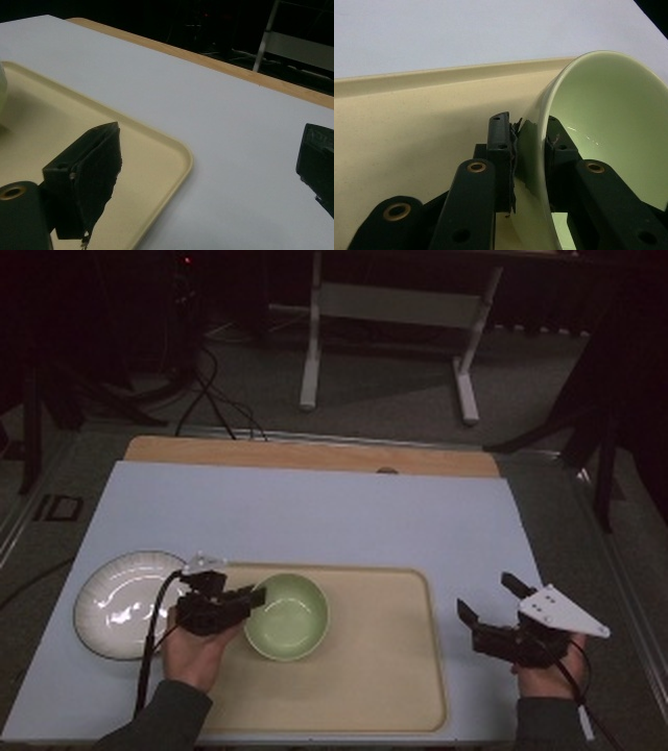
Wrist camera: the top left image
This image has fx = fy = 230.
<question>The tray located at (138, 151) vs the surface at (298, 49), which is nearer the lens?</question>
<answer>That would be the tray located at (138, 151).</answer>
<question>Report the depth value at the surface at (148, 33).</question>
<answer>That's 1.553 m.</answer>
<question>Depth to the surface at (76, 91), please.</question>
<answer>Somewhere near 0.336 m.</answer>
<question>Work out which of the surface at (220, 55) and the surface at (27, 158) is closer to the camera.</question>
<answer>The surface at (27, 158) is nearer.</answer>
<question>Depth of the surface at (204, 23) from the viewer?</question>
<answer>I'd estimate 1.583 m.</answer>
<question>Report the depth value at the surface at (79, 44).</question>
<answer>The camera is 0.507 m from the surface at (79, 44).</answer>
